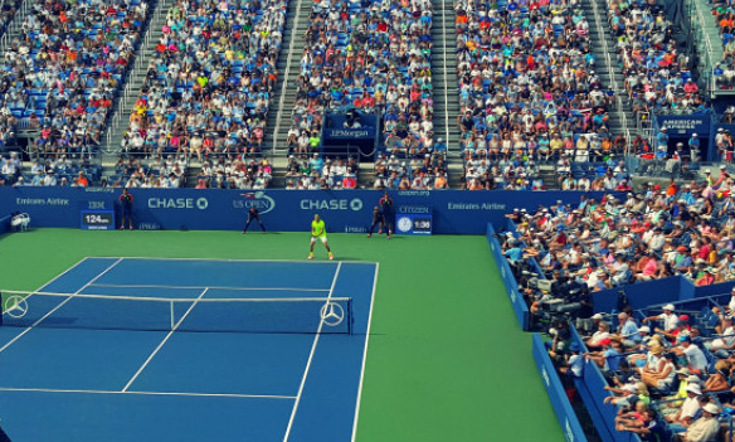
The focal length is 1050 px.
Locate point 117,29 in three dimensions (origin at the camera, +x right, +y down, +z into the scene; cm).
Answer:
(-1189, -911, 4885)

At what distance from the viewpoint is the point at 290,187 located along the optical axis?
39.7 meters

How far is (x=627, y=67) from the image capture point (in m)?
44.5

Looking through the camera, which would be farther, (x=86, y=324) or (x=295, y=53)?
(x=295, y=53)

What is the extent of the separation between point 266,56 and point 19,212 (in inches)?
547

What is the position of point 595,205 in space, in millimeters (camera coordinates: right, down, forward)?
(6881, -466, 32644)

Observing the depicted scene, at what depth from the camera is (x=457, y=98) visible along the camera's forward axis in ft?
149

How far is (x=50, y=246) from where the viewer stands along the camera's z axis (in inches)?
1365

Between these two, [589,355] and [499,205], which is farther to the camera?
[499,205]

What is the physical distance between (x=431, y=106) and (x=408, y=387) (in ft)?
80.2

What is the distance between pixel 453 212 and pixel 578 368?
18.6m

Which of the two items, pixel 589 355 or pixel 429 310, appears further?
pixel 429 310

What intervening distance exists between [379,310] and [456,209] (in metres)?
11.5

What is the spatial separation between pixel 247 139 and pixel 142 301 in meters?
16.6

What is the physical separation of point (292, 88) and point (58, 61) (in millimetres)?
11022

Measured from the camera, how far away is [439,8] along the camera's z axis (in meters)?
50.3

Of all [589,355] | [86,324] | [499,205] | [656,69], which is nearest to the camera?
[589,355]

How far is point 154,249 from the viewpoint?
3439 cm

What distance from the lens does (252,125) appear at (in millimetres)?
42773

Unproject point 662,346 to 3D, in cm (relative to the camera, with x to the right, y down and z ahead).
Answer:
(497, 213, 1837)

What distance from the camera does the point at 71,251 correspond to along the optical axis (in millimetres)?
33876

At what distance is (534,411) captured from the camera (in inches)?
757

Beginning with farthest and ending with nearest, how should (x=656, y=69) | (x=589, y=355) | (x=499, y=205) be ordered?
(x=656, y=69)
(x=499, y=205)
(x=589, y=355)
